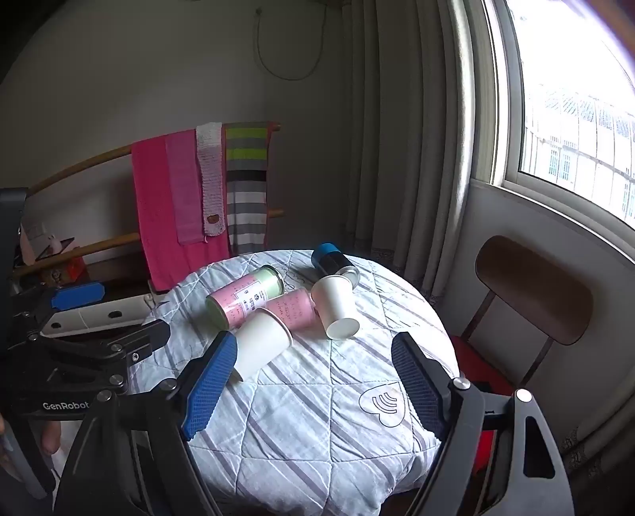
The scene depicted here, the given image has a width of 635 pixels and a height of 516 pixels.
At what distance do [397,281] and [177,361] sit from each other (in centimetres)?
45.5

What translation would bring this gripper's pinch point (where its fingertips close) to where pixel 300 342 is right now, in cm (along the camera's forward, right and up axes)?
(23.1, -2.0, -7.0)

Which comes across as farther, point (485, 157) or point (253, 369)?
point (485, 157)

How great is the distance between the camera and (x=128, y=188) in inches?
43.99

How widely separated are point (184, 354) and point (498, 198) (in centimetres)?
94.4

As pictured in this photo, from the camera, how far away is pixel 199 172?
3.305ft

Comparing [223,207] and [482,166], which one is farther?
[223,207]

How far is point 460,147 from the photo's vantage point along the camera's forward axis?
615 mm

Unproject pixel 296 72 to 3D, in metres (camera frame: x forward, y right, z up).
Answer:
(1.132, -0.104, 1.229)

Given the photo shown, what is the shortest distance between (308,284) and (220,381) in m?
0.41

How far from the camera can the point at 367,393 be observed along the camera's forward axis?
0.916 feet

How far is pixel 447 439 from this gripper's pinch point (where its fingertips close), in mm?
88

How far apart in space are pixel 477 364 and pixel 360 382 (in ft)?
1.93

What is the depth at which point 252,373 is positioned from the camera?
0.939ft

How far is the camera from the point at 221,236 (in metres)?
1.16

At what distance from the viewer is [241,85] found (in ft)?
3.53

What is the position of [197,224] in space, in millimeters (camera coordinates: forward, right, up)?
(1093, -566, 235)

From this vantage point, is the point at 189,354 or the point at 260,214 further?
the point at 260,214

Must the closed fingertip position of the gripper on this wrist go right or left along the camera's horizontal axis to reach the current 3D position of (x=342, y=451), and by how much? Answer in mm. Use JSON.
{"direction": "right", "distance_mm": 30}

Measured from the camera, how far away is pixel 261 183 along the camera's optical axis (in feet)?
3.73

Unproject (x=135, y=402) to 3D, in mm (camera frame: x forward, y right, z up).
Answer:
(63, -65, -48)

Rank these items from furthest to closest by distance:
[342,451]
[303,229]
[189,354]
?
[303,229]
[189,354]
[342,451]

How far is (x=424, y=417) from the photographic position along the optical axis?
0.07 meters

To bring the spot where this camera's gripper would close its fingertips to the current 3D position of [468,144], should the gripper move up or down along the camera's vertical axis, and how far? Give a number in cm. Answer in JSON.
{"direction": "up", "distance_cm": 45.8}

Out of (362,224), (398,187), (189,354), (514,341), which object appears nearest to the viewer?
(189,354)

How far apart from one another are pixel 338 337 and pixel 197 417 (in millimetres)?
313

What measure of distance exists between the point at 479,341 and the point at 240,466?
882 mm
